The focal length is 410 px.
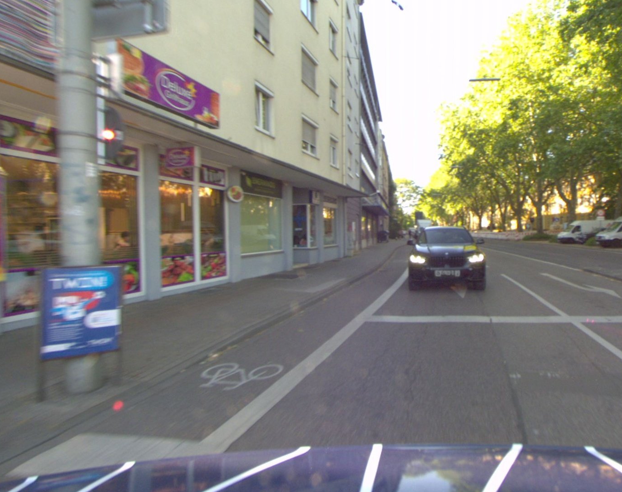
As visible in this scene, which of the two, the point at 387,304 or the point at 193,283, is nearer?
the point at 387,304

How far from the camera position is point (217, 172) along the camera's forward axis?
1120 centimetres

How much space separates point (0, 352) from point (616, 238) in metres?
35.8

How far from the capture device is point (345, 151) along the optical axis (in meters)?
21.0

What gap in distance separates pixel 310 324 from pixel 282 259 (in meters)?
7.11

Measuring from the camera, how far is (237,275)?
11.8 meters

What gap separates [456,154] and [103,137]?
6858 cm

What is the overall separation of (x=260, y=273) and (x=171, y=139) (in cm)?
628

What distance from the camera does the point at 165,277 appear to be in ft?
31.0

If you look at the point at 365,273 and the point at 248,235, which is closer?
the point at 248,235

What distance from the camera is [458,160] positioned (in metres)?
64.0

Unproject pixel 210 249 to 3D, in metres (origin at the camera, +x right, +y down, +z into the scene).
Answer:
(-2.58, 0.08, 11.79)

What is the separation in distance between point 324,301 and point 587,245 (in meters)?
34.6

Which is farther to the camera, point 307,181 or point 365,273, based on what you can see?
point 365,273

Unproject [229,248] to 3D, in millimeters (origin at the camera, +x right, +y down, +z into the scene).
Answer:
(-2039, 75, 11572)

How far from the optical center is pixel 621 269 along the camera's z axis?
48.4 ft

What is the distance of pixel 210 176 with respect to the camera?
10893 millimetres

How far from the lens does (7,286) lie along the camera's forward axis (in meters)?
6.65

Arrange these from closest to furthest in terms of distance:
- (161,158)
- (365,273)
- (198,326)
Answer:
1. (198,326)
2. (161,158)
3. (365,273)

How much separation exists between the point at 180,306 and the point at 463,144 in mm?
58128

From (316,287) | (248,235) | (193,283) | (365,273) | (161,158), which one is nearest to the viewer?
(161,158)

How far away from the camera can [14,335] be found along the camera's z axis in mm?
6699

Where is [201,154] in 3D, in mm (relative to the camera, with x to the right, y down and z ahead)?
(-2198, -1921, 9199)
